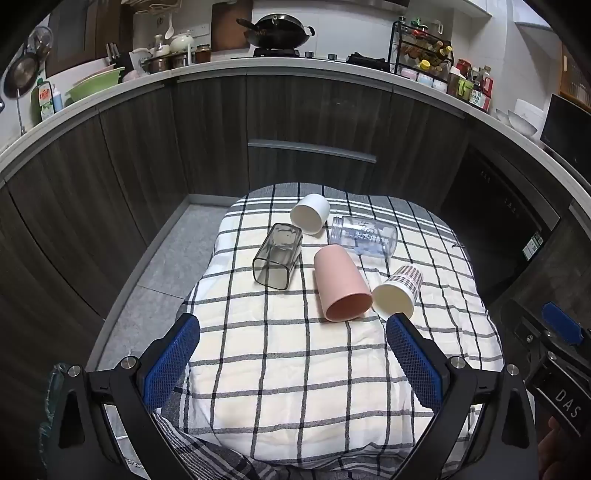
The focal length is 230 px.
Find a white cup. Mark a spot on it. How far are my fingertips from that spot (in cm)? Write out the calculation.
Where the fingertips would meet: at (292, 309), depth ≈ 13.1 cm
White cup: at (308, 215), depth ≈ 43.1 cm
Ahead = object depth - fingertip depth = 43.1 - 13.1 = 30.0 cm
Right of the fingertips ≈ 3.1 cm
Down from the fingertips ≈ -10.1 cm
Distance = sqrt(ahead^2 + right^2 + down^2) = sqrt(30.0^2 + 3.1^2 + (-10.1)^2) = 31.8 cm
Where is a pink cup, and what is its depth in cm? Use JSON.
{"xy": [354, 292], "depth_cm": 28.7}
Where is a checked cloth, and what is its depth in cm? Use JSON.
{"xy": [282, 390], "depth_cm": 25.4}
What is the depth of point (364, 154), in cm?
91.9
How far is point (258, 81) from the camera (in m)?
0.73
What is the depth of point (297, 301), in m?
0.35
